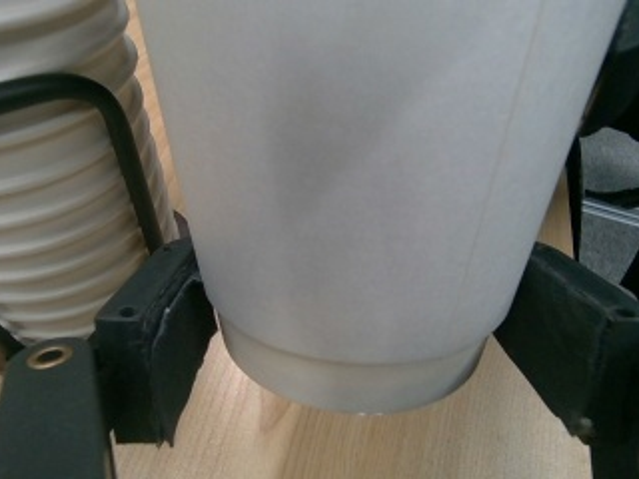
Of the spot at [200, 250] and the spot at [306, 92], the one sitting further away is the spot at [200, 250].
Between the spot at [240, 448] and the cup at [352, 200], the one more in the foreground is the cup at [352, 200].
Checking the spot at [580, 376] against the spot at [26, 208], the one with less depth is the spot at [580, 376].
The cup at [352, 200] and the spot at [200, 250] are 3.0 centimeters apart.
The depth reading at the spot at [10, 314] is 15.2 centimeters.
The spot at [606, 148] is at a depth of 130.2 centimeters.
